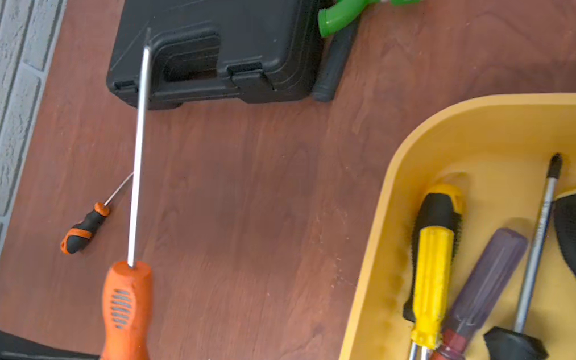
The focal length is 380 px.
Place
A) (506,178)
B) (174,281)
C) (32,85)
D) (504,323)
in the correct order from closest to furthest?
(504,323), (506,178), (174,281), (32,85)

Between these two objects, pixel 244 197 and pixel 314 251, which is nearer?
pixel 314 251

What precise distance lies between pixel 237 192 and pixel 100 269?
0.685 feet

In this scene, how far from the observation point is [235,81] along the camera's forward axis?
343 millimetres

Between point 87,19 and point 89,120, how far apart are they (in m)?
0.173

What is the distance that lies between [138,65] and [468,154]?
0.310 metres

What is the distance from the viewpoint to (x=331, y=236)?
322 mm

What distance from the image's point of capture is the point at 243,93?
1.193 feet

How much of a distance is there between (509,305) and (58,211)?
52.1 centimetres

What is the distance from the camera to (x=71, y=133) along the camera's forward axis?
1.737 feet

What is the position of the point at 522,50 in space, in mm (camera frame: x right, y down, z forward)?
(154, -79, 307)

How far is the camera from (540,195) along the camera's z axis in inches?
10.68

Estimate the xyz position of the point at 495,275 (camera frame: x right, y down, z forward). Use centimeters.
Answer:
(12.1, 5.5, 25.5)

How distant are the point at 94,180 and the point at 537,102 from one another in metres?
0.461

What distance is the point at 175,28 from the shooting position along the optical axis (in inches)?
14.99

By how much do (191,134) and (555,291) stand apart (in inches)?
12.89

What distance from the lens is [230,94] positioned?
37.0 cm

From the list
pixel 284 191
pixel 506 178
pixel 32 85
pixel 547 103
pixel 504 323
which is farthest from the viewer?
pixel 32 85

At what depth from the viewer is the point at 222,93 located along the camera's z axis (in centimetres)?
37.3

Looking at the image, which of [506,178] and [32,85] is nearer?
[506,178]

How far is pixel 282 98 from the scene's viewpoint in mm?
360

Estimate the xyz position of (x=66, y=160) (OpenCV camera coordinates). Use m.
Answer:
(-0.326, -0.029, 0.518)

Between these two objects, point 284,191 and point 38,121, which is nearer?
point 284,191
